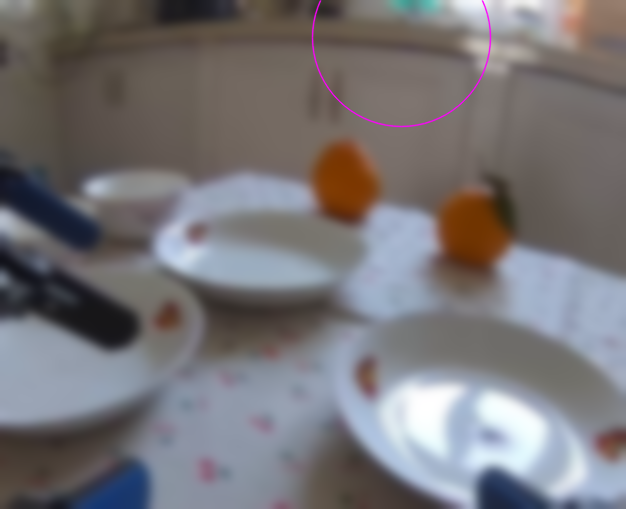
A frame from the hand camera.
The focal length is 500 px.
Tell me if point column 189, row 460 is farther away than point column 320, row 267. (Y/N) N.
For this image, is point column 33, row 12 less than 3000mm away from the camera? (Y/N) Y.
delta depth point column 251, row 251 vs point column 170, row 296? ~146mm.
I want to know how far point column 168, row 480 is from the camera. ~221mm.
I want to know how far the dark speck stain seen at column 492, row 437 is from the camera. ~259mm.
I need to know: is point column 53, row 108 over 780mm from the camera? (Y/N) Y.
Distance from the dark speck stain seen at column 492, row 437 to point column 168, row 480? ~176mm.
